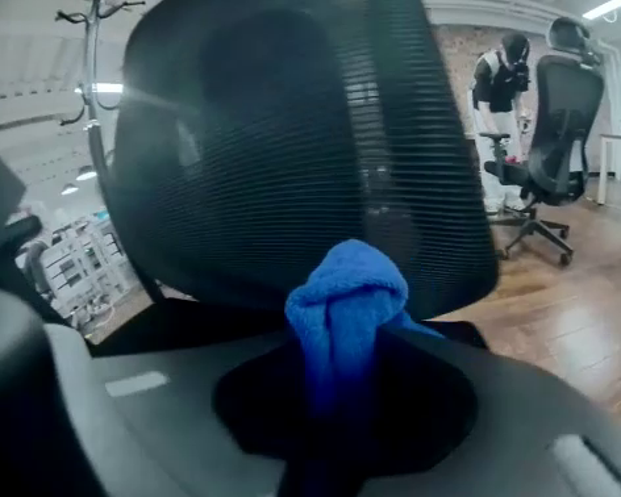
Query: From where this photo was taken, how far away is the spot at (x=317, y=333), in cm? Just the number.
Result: 8.4
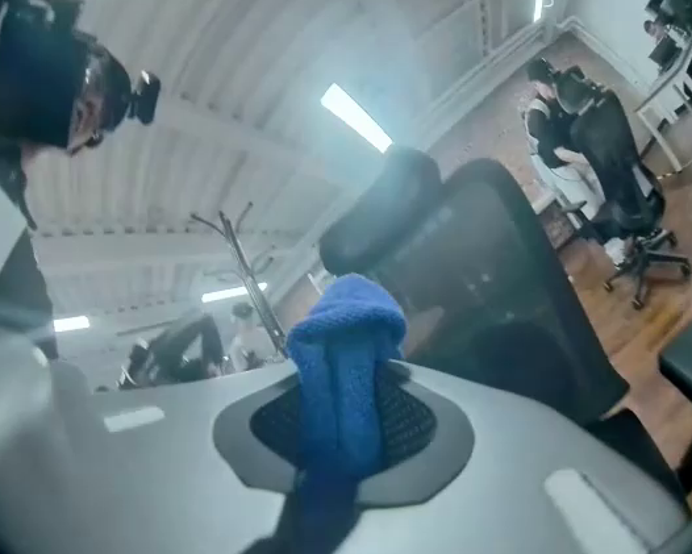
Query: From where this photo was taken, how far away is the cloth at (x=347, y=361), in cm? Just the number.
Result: 9.1
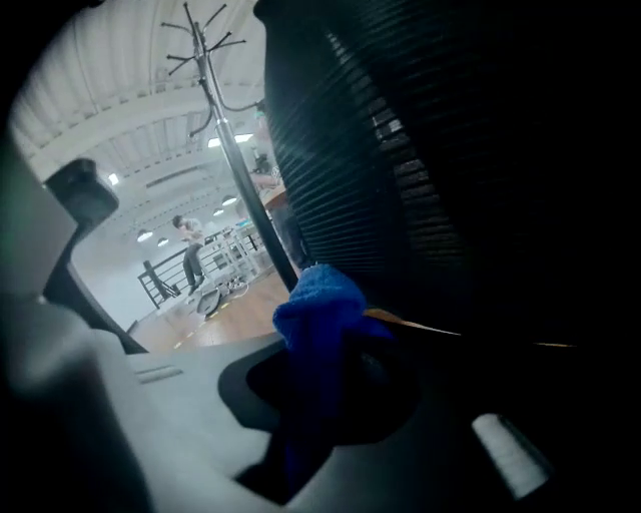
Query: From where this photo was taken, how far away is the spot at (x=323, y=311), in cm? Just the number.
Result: 8.2
